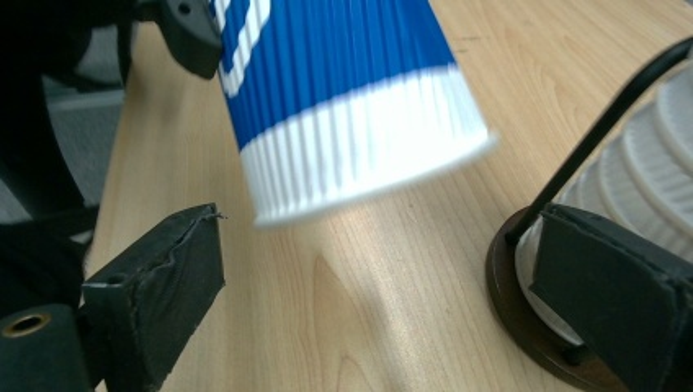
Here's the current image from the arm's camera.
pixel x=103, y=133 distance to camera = 44.5 in
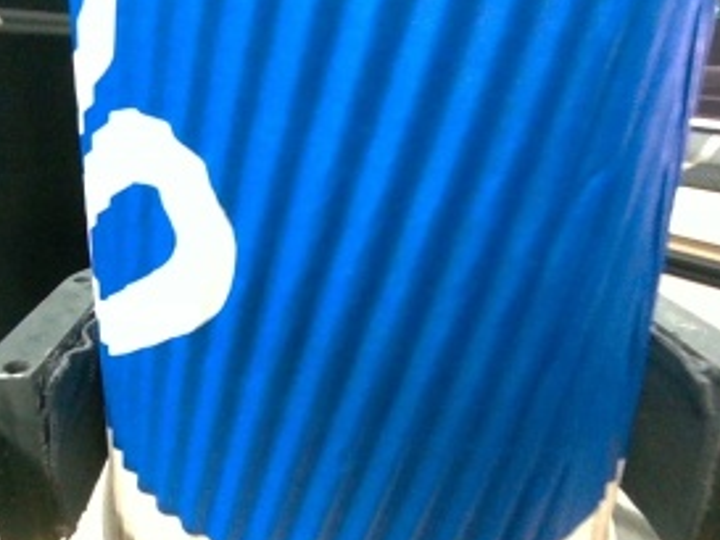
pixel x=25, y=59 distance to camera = 43.1 in
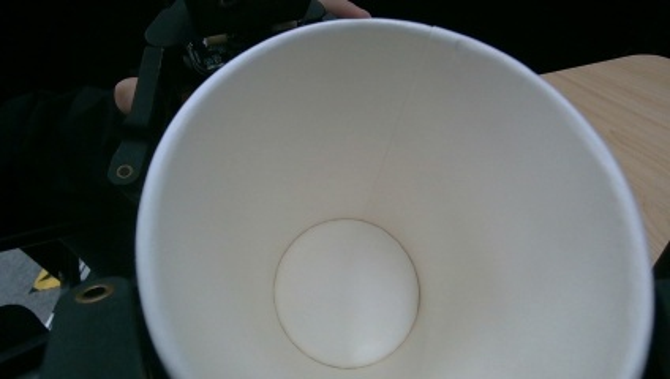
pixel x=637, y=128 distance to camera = 13.8 in
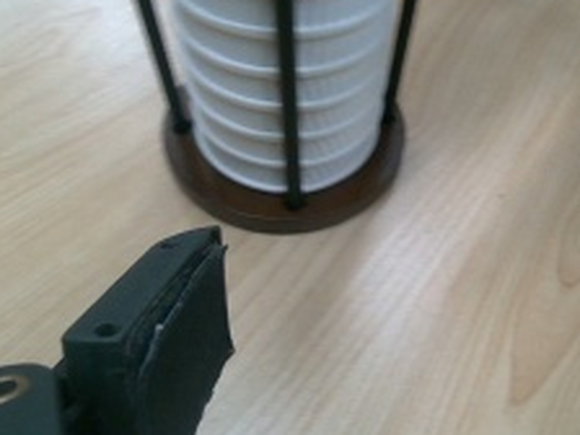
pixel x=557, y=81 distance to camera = 11.4 in
